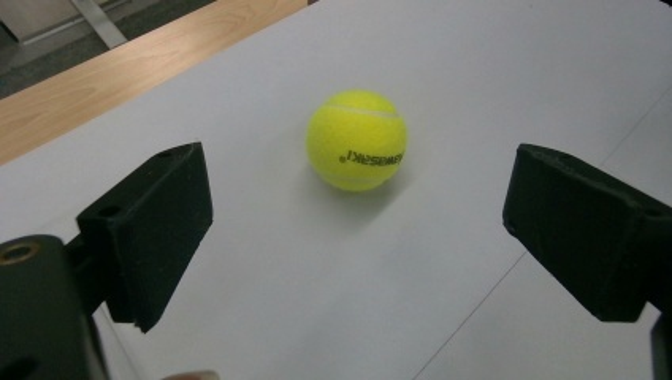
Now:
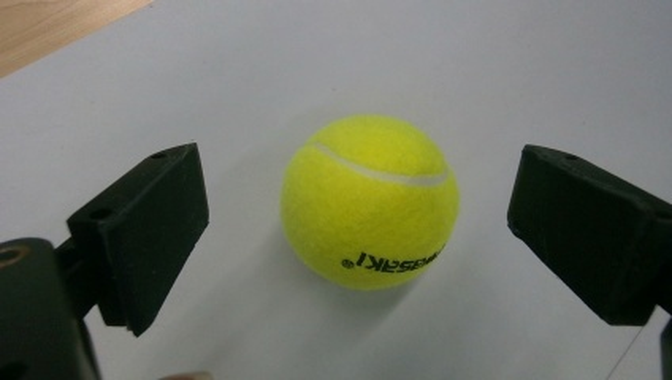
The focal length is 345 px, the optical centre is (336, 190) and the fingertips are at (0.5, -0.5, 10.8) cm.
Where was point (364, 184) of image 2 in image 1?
[349, 115]
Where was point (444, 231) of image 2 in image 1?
[396, 144]
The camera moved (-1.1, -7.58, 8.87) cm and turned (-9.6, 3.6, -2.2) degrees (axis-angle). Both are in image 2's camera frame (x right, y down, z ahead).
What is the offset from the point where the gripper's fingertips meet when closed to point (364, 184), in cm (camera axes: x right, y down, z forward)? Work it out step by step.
Match in image 1: (349, 115)
Lens distortion: small
With the camera's turn undone = (349, 115) rotated by (9.6, -3.6, 2.2) degrees = (332, 52)
Shift in y = 52 - 184 = -132 px
Pixels from centre = 52 - 190 = -138 px
Depth = (focal length × move down - pixels from centre × move ahead) / shift = (345 × (-7.58) - (-138) × 8.87) / (-132) = (-2615.1 - (-1224.06)) / (-132) = -1391.04 / (-132) = 10.5 cm
Right of the camera = (x - centre x) × depth / focal length = (364 - 336) × 10.5 / 345 = 0.9 cm
Down from the camera = (y - centre y) × depth / focal length = (184 - 190) × 10.5 / 345 = -0.2 cm
Offset = (right, down, depth) - fingertips = (0.9, -0.2, 10.5) - (0.5, -0.5, 10.8) = (0.4, 0.3, -0.3) cm
Is that point where the fingertips would close? yes
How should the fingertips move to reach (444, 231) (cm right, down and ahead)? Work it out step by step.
Match in image 1: (396, 144)
Lens distortion: small
With the camera's turn undone = (396, 144) rotated by (9.6, -3.6, 2.2) degrees = (379, 86)
Shift in y = 86 - 231 = -145 px
Pixels from centre = 86 - 190 = -104 px
Depth = (focal length × move down - pixels from centre × move ahead) / shift = (345 × (-7.58) - (-104) × 8.87) / (-145) = (-2615.1 - (-922.48)) / (-145) = -1692.62 / (-145) = 11.7 cm
Right of the camera = (x - centre x) × depth / focal length = (444 - 336) × 11.7 / 345 = 3.7 cm
Down from the camera = (y - centre y) × depth / focal length = (231 - 190) × 11.7 / 345 = 1.4 cm
Offset = (right, down, depth) - fingertips = (3.7, 1.4, 11.7) - (0.5, -0.5, 10.8) = (3.2, 1.9, 0.9) cm
Is that point where the fingertips would close? no
